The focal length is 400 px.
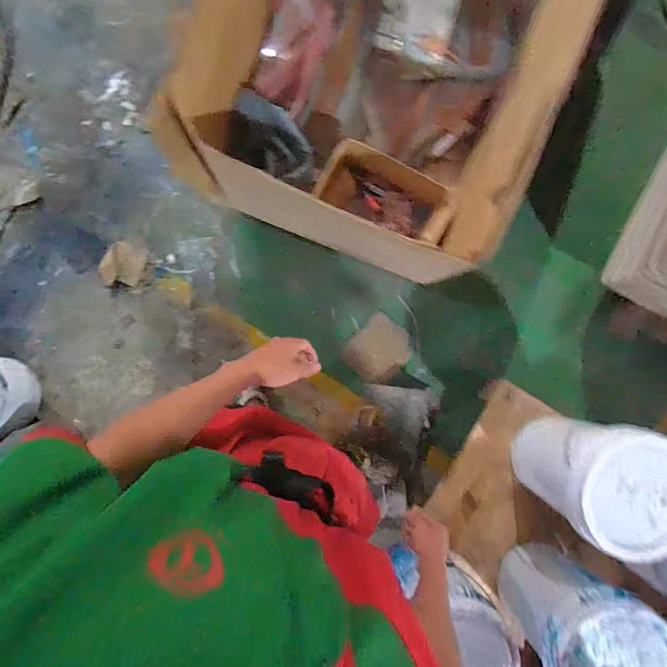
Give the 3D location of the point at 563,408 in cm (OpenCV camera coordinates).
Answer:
(107.9, 36.0, 190.8)

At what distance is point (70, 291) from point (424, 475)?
143.4 cm

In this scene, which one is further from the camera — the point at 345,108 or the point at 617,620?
the point at 345,108

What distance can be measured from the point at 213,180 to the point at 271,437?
1.119 metres

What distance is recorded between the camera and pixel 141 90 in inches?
58.01

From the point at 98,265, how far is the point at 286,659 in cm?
151.8

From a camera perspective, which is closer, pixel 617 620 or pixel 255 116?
pixel 617 620

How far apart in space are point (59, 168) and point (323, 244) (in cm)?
96.8

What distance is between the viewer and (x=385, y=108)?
136.5 centimetres

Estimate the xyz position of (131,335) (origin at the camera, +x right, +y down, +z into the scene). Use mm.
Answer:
(-745, 9, 1434)

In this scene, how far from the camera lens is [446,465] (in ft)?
4.554

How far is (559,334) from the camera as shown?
182.4 cm

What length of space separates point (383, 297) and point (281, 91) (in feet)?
2.440

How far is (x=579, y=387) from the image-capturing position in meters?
1.774

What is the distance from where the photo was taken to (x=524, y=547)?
1250mm

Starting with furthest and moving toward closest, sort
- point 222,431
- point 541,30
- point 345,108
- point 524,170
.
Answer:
point 345,108, point 541,30, point 524,170, point 222,431

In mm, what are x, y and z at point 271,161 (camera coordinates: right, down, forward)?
(-205, -555, 1315)

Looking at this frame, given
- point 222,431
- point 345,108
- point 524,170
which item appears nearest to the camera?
point 222,431

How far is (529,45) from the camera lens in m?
1.181

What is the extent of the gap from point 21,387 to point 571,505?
1.675 meters

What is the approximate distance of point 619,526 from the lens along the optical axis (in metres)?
1.040

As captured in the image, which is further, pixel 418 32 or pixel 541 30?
pixel 418 32

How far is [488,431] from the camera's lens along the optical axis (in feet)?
4.469
